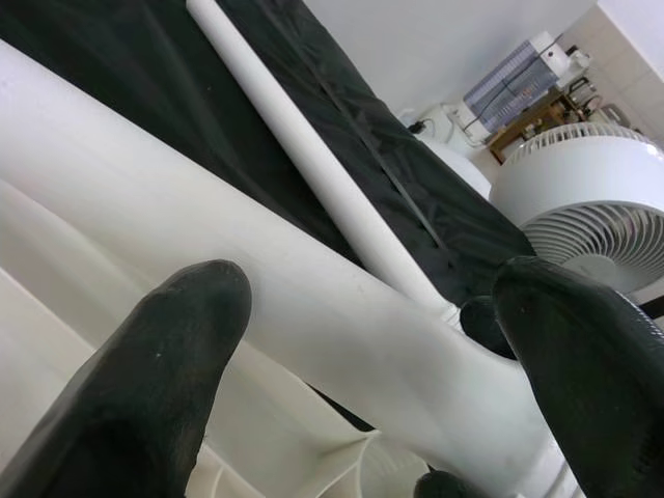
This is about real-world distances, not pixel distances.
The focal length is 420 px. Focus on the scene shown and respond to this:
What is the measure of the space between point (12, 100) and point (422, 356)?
123 mm

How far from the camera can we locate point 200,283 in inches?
3.18

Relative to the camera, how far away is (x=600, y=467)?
6.7cm

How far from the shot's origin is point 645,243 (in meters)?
0.583

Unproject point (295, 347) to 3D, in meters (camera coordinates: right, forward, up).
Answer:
(-0.010, 0.106, -0.025)

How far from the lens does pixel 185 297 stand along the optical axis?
74mm

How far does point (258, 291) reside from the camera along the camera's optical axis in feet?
0.341

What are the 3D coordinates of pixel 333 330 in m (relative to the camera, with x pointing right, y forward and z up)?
(-0.001, 0.104, -0.021)

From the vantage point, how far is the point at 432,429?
10.3 cm

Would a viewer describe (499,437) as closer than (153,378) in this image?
No

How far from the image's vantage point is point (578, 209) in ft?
1.865

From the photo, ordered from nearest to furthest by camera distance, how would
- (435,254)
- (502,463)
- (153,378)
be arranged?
(153,378), (502,463), (435,254)

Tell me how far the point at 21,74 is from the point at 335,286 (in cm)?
10.2

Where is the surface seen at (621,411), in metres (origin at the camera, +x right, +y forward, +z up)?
(0.042, 0.062, -0.024)

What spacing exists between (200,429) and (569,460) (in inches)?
2.53

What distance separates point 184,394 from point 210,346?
0.011 meters

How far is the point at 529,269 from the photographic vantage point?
8.7 cm

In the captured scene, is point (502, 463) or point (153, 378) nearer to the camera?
point (153, 378)

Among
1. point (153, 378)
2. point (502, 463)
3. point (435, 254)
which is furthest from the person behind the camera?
point (435, 254)

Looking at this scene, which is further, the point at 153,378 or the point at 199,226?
the point at 199,226

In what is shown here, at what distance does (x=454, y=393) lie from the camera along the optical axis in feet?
0.337

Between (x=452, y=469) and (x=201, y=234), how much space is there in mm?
84
